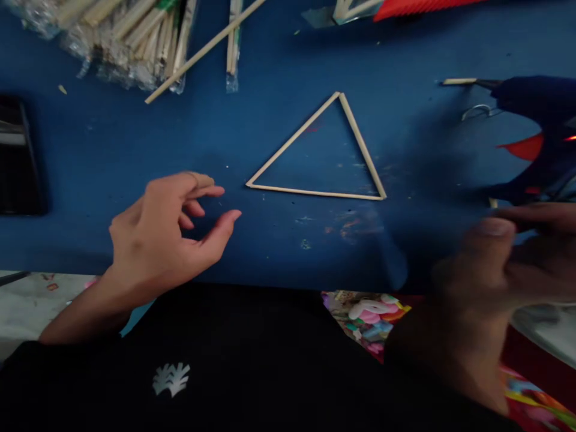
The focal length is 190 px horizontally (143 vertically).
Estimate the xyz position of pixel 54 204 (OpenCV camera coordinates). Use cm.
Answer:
(-25.5, -1.8, 14.5)

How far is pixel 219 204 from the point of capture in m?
0.20

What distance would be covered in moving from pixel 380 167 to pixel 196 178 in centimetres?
19.6

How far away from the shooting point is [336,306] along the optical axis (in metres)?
1.43

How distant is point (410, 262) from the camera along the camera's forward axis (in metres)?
0.28

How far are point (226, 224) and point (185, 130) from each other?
0.431 ft

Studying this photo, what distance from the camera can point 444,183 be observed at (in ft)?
0.87

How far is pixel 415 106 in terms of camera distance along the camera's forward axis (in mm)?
234

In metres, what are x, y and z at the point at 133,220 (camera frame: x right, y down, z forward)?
(-0.093, 0.004, 0.096)

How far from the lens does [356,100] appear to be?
214 millimetres

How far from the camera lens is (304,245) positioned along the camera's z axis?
23.5 cm

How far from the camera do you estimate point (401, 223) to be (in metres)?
0.26

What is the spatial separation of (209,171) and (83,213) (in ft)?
0.52

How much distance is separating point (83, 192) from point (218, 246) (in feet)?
0.57

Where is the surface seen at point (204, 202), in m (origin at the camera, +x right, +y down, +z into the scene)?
(-0.088, -0.019, 0.191)

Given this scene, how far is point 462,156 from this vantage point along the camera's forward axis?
265mm

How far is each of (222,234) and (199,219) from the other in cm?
5.1
